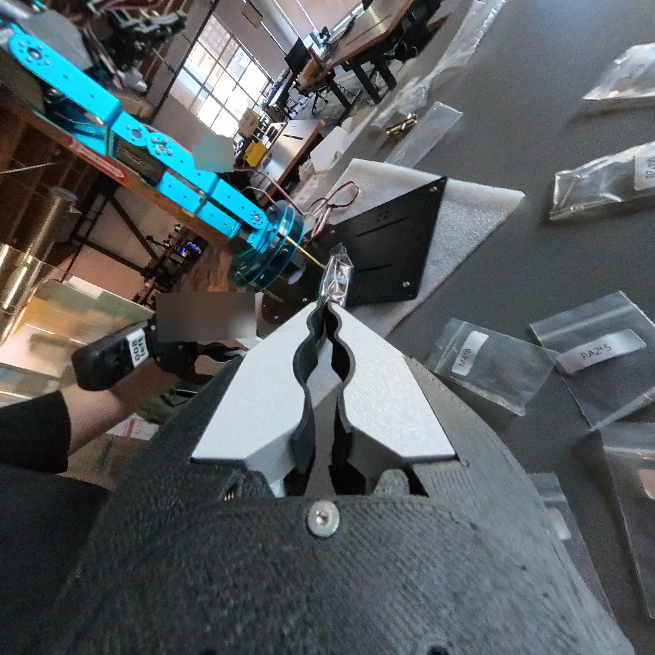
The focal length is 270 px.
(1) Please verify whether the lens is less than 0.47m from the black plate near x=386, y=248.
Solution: Yes.
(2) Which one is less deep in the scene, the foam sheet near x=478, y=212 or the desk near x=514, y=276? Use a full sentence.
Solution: In this photo, of the foam sheet near x=478, y=212 and the desk near x=514, y=276, the one closer to the camera is the desk.
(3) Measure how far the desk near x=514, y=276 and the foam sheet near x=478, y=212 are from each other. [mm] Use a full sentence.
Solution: The straight-line distance between the desk near x=514, y=276 and the foam sheet near x=478, y=212 is 68mm.
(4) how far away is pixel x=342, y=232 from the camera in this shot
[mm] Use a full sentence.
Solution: In this image, the depth of pixel x=342, y=232 is roughly 341mm.
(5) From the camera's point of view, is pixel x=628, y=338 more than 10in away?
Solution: No.
